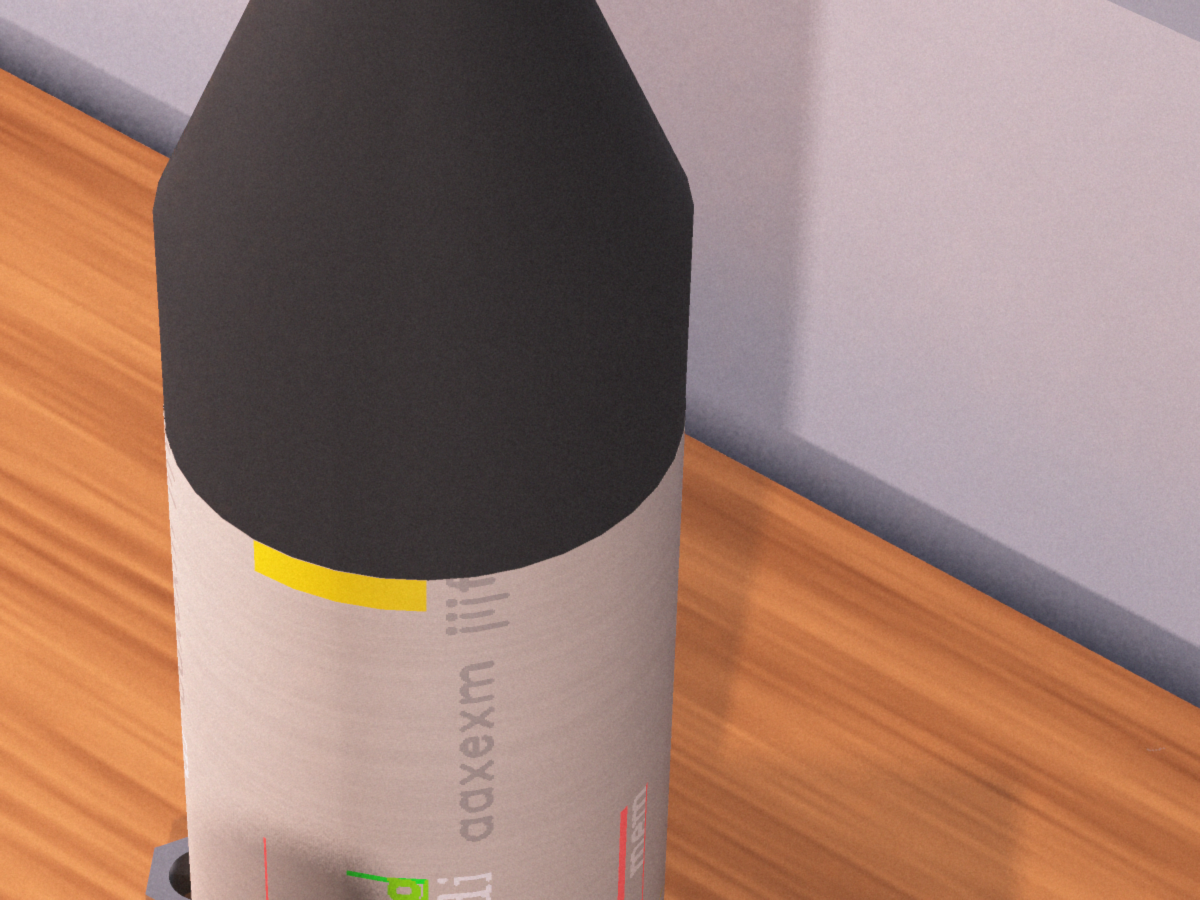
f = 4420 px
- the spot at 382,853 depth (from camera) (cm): 65.2
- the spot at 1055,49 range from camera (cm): 80.4
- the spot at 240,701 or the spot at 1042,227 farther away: spot at 1042,227
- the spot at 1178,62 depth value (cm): 78.6
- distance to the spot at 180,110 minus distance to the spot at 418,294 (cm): 39.8
